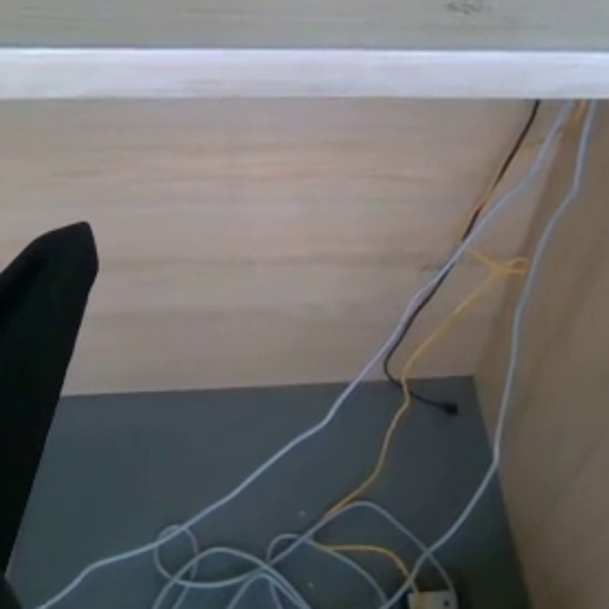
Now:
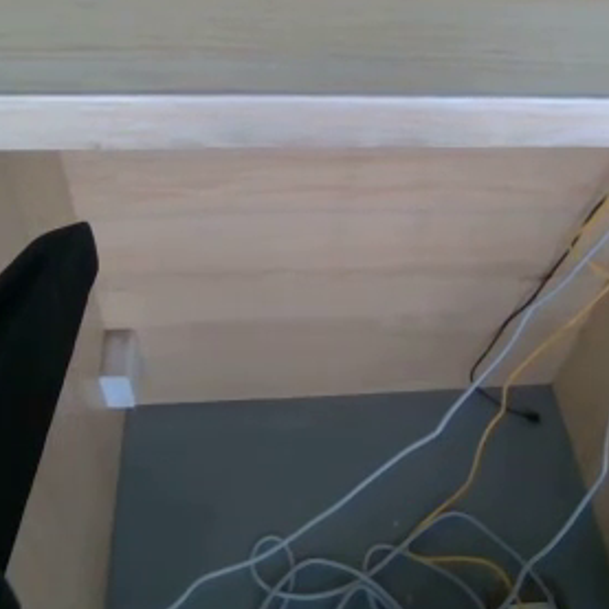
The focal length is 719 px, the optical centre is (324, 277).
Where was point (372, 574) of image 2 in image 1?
[274, 563]
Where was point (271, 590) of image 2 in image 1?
[172, 577]
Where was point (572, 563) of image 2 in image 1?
[476, 553]
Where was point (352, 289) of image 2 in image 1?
[252, 278]
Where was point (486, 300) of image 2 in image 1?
[390, 290]
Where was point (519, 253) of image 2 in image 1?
[416, 243]
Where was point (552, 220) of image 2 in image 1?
[444, 209]
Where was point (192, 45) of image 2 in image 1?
out of view
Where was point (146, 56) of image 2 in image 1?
out of view
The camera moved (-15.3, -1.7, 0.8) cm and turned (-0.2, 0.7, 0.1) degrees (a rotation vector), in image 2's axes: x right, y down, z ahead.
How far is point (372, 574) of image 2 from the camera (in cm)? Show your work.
Match in image 1: (274, 563)
Lens distortion: small
With the camera's turn undone = (274, 563) rotated by (0.2, -0.7, -0.1) degrees = (266, 560)
Disparity in x = 266 - 372 = -106 px
Pixels from centre = 266 - 324 = -58 px
Depth = (focal length * move right - pixels from centre * move ahead) / disparity = (719 * (-15.3) - (-58) * 0.8) / (-106) = (-11000.7 - (-46.4)) / (-106) = -10954.3 / (-106) = 103.3 cm
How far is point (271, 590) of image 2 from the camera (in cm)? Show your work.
Match in image 1: (172, 577)
Lens distortion: small
With the camera's turn undone = (172, 577) rotated by (0.2, -0.7, -0.1) degrees = (164, 575)
Disparity in x = 164 - 271 = -107 px
Pixels from centre = 164 - 324 = -160 px
Depth = (focal length * move right - pixels from centre * move ahead) / disparity = (719 * (-15.3) - (-160) * 0.8) / (-107) = (-11000.7 - (-128)) / (-107) = -10872.7 / (-107) = 101.6 cm
